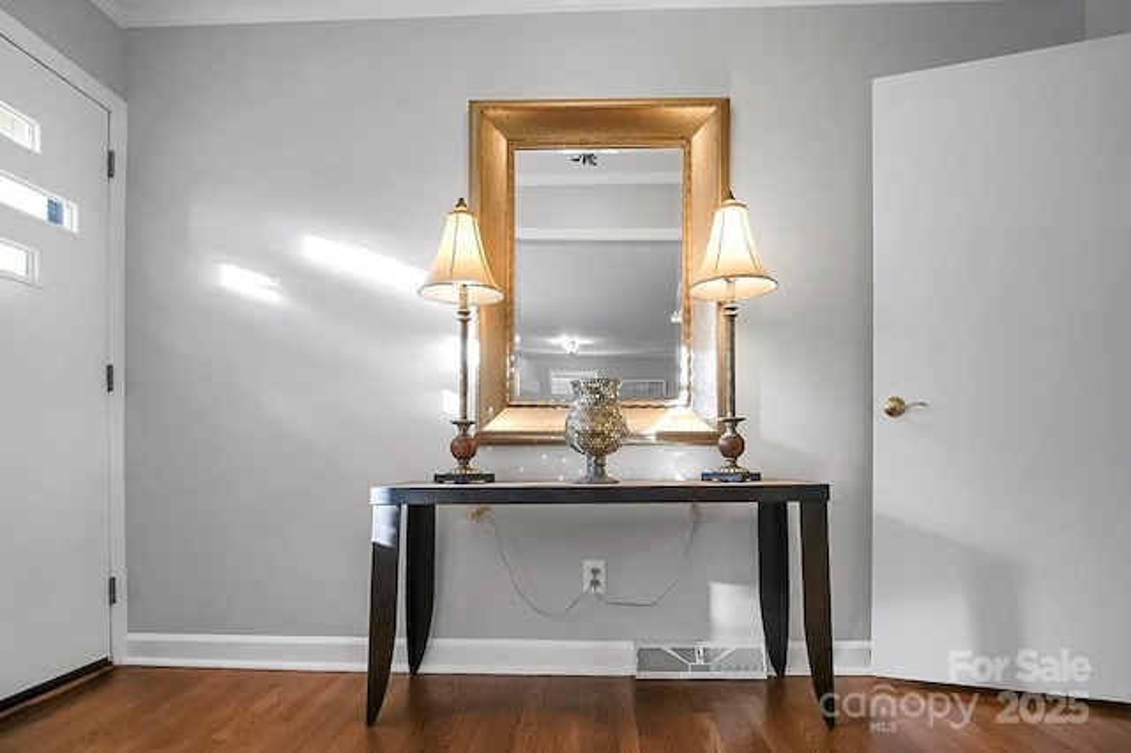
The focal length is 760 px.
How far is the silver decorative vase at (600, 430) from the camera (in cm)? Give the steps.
Edges: (596, 377), (596, 484)
True size ≈ 31.3 cm
Apparent size = 484 − 377 = 107 px
Depth = focal length × true size ÷ apparent size = 760 × 31.3 ÷ 107 = 222.3 cm
